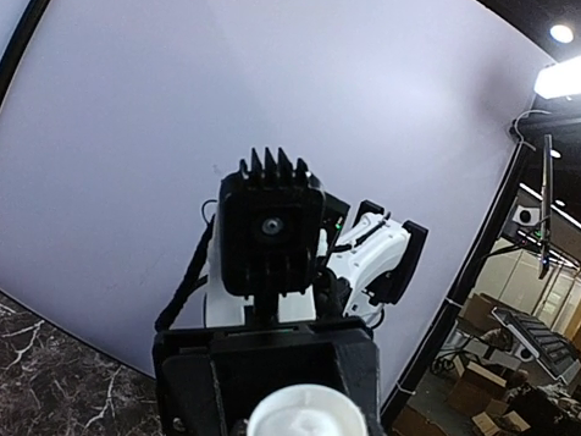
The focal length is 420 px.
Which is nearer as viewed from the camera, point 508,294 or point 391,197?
point 391,197

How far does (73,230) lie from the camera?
2.420 ft

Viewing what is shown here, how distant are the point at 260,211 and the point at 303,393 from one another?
8.2 cm

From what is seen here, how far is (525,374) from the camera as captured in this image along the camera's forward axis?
3.563m

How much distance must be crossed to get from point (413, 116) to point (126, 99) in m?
0.530

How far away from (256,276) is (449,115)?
2.240 ft

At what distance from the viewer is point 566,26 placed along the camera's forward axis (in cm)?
198.6

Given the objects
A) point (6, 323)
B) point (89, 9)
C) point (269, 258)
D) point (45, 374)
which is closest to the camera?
point (269, 258)

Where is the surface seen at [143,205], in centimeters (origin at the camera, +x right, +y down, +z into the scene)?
(-26.9, -2.2, 73.7)

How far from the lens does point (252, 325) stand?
196mm

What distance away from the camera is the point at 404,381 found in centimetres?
77.9

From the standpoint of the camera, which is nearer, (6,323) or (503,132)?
(6,323)

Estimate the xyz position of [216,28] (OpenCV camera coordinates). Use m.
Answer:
(-0.136, -0.345, 0.707)

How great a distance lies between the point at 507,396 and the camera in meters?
3.085

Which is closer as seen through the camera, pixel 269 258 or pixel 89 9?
pixel 269 258

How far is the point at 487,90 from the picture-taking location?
0.731m

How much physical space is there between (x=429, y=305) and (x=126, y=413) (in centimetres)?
57.6

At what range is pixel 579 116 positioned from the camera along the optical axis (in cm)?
53.0

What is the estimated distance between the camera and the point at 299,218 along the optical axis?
0.151 metres

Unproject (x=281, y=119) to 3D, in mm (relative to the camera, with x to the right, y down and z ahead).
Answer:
(-16, -174, 728)

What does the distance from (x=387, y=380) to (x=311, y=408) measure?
0.796m

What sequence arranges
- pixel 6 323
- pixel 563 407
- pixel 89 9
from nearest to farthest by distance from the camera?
pixel 6 323 < pixel 89 9 < pixel 563 407

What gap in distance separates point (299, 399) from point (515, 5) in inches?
105.15
